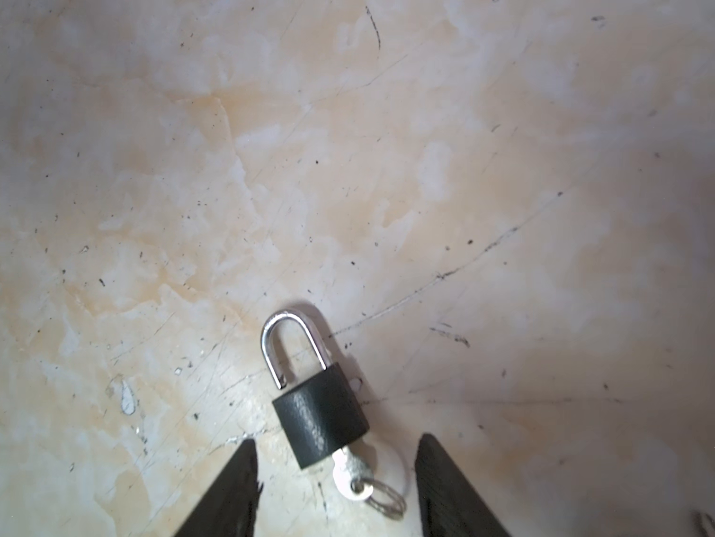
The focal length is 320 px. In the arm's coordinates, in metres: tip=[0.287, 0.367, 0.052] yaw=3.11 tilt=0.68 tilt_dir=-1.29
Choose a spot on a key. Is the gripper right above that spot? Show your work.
Key: pixel (349, 473)
Going straight down, the gripper lands at: (349, 432)
Gap right in the picture ≈ -0.002 m
Gap up in the picture ≈ -0.018 m
Picture right, in the arm's axes = (cos(yaw), sin(yaw)) = (cos(3.11), sin(3.11)) = (-1.000, 0.032)
Picture up, in the arm's axes = (-sin(yaw), cos(yaw)) = (-0.032, -1.000)
Move = gap right × picture right + gap up × picture up = -0.002 × (-1.000, 0.032) + (-0.018) × (-0.032, -1.000) = (0.003, 0.018) m
Target = tip + move = (0.287, 0.367) + (0.003, 0.018) = (0.290, 0.385) m
Distance to move = √(0.003² + 0.018²) = 0.018 m
Lined up (within 0.02 m)? 0.018 < 0.02, so yes
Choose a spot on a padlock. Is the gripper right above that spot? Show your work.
Padlock: pixel (319, 423)
Going straight down, the gripper lands at: (349, 432)
Gap right in the picture ≈ -0.012 m
Gap up in the picture ≈ 0.003 m
Picture right, in the arm's axes = (cos(yaw), sin(yaw)) = (cos(3.11), sin(3.11)) = (-1.000, 0.032)
Picture up, in the arm's axes = (-sin(yaw), cos(yaw)) = (-0.032, -1.000)
Move = gap right × picture right + gap up × picture up = -0.012 × (-1.000, 0.032) + 0.003 × (-0.032, -1.000) = (0.012, -0.003) m
Target = tip + move = (0.287, 0.367) + (0.012, -0.003) = (0.299, 0.364) m
Distance to move = √(0.012² + (-0.003)²) = 0.012 m
Lined up (within 0.02 m)? 0.012 < 0.02, so yes
